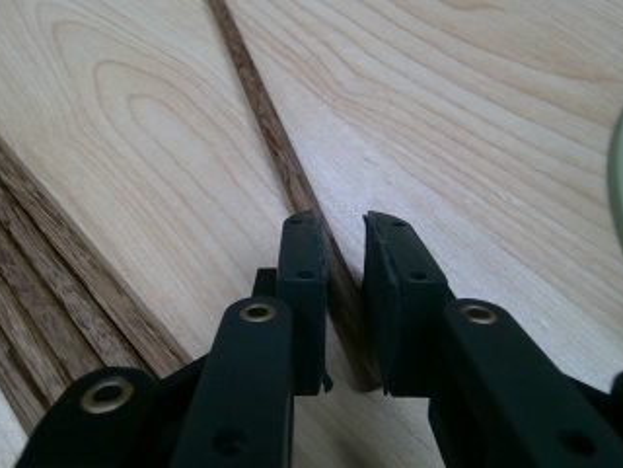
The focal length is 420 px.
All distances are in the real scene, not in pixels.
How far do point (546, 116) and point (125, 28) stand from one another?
6.01 inches

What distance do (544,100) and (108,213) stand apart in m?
0.144

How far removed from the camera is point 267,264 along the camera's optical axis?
0.374ft

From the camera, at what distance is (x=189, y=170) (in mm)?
128

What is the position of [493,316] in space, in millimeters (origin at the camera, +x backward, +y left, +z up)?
(-68, -29, -13)

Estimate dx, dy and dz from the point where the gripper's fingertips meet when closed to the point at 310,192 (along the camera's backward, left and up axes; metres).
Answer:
(-0.012, 0.008, 0.019)

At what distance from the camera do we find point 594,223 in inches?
4.76

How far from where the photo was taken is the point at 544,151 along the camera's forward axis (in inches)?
5.21

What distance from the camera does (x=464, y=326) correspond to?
0.214 ft

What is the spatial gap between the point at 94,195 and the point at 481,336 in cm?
11.1

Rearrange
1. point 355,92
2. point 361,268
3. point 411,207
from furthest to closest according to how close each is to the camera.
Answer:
1. point 355,92
2. point 411,207
3. point 361,268

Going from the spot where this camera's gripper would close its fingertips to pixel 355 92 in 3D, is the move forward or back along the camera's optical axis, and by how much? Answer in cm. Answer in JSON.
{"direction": "forward", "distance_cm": 3.0}

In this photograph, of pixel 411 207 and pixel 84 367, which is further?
pixel 411 207

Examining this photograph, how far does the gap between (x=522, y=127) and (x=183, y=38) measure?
0.402 feet

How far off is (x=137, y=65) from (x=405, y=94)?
0.094 meters

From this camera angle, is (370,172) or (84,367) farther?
(370,172)

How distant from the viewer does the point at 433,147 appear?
0.133m

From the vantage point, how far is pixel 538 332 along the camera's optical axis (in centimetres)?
10.6

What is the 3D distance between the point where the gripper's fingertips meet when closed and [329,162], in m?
0.033

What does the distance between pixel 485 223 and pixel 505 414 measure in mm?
80

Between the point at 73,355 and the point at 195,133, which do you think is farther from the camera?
the point at 195,133

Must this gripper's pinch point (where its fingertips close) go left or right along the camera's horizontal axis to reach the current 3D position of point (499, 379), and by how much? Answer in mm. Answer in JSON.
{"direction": "right", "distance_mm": 16}

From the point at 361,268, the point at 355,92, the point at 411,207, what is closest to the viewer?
the point at 361,268

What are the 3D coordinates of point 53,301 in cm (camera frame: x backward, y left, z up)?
(-10.7, 6.6, -1.7)

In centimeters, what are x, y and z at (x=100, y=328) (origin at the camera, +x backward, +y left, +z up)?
(-10.4, 5.2, -2.3)

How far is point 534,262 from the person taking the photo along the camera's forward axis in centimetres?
11.5

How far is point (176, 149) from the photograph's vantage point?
5.18 inches
